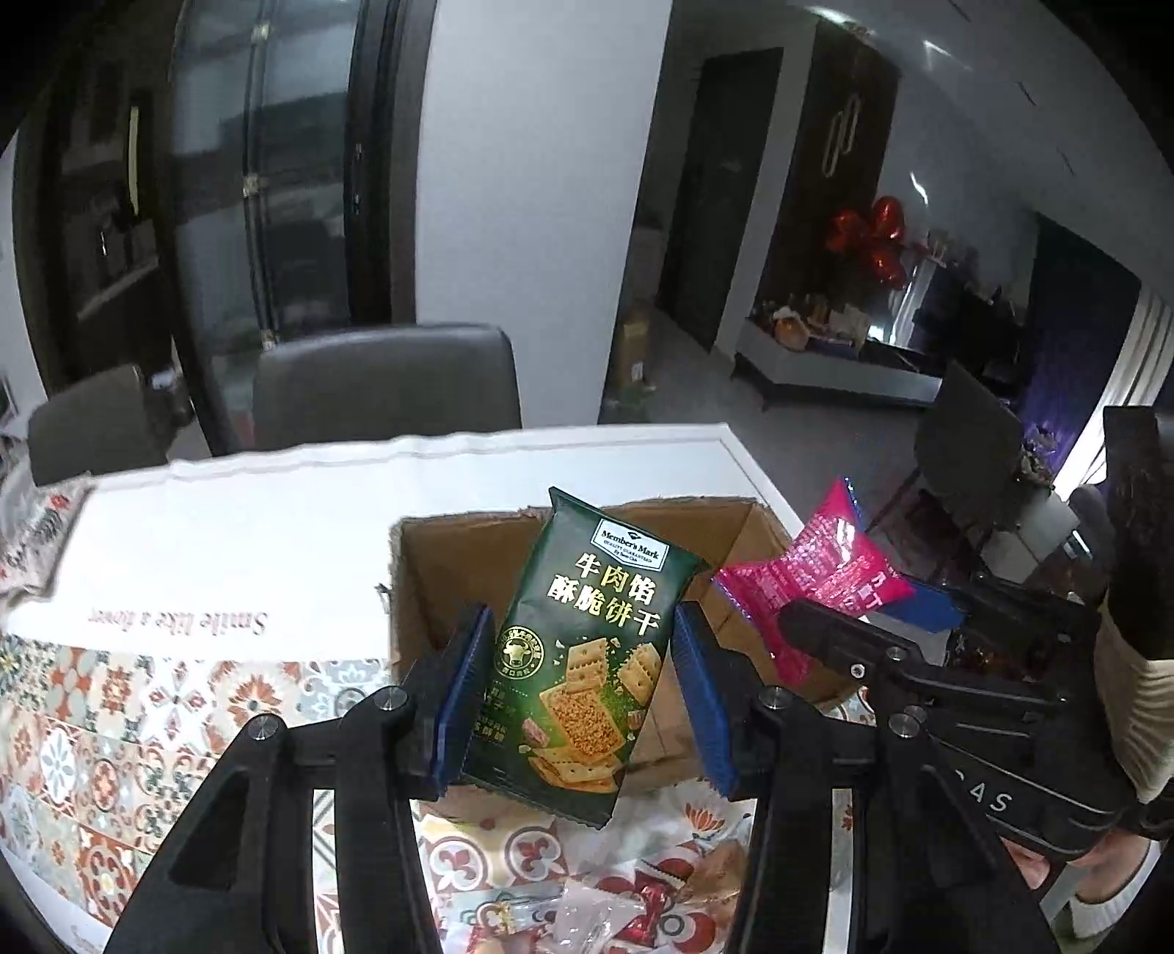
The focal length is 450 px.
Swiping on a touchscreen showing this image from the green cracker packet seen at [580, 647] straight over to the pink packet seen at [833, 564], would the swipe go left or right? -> Right
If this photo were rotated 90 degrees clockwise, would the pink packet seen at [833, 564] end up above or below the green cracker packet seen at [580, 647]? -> Below
